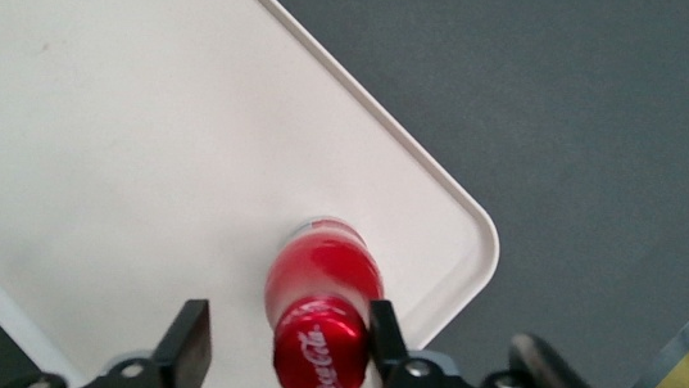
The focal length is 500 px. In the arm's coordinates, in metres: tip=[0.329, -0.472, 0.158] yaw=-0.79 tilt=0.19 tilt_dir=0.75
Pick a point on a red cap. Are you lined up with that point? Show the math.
Red cap: pixel (321, 350)
Where the gripper would land: (281, 323)
Gap right in the picture ≈ 0.012 m
Gap up in the picture ≈ -0.002 m
Picture right, in the arm's axes = (cos(yaw), sin(yaw)) = (cos(-0.79), sin(-0.79)) = (0.704, -0.710)
Picture up, in the arm's axes = (-sin(yaw), cos(yaw)) = (0.710, 0.704)
Move = gap right × picture right + gap up × picture up = 0.012 × (0.704, -0.710) + (-0.002) × (0.710, 0.704) = (0.007, -0.010) m
Target = tip + move = (0.329, -0.472) + (0.007, -0.010) = (0.336, -0.482) m
Distance to move = √(0.007² + (-0.010)²) = 0.012 m
Lined up (within 0.02 m)? 0.012 < 0.02, so yes
